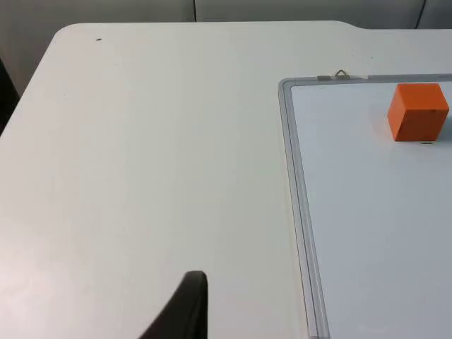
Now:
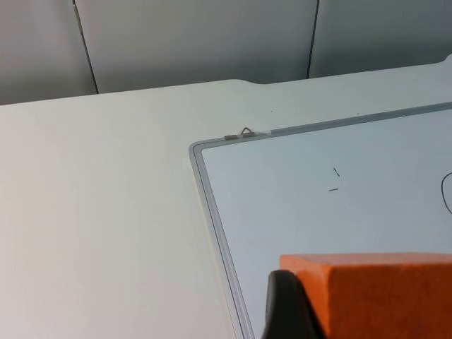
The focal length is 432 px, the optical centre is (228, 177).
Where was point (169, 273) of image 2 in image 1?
[244, 199]
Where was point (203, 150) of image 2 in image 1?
[293, 88]
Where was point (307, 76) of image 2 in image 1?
[416, 27]
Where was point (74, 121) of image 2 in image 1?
[171, 46]
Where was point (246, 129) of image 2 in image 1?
[341, 71]
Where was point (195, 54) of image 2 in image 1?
out of view
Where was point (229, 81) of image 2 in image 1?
[330, 22]
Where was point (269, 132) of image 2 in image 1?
[365, 77]
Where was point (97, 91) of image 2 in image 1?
[194, 21]
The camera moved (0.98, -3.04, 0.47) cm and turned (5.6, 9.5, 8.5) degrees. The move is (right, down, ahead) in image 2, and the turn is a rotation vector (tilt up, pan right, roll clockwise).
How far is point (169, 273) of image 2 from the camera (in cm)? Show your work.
Match in image 1: (244, 199)
Lens distortion: small
Corrected for the turn = (244, 199) rotated by (-5.6, -9.5, -8.5) degrees = (178, 245)
Disparity in y = 245 - 273 = -28 px
Pixels from centre = 245 - 177 = 68 px
Depth = (focal length × move down - pixels from centre × move ahead) / disparity = (432 × (-3.04) - 68 × 0.47) / (-28) = (-1313.28 - 31.96) / (-28) = -1345.24 / (-28) = 48.0 cm
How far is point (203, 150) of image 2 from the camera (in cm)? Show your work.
Match in image 1: (293, 88)
Lens distortion: small
Corrected for the turn = (293, 88) rotated by (-5.6, -9.5, -8.5) degrees = (210, 129)
Disparity in y = 129 - 150 = -21 px
Pixels from centre = 129 - 177 = -48 px
Depth = (focal length × move down - pixels from centre × move ahead) / disparity = (432 × (-3.04) - (-48) × 0.47) / (-21) = (-1313.28 - (-22.56)) / (-21) = -1290.72 / (-21) = 61.5 cm
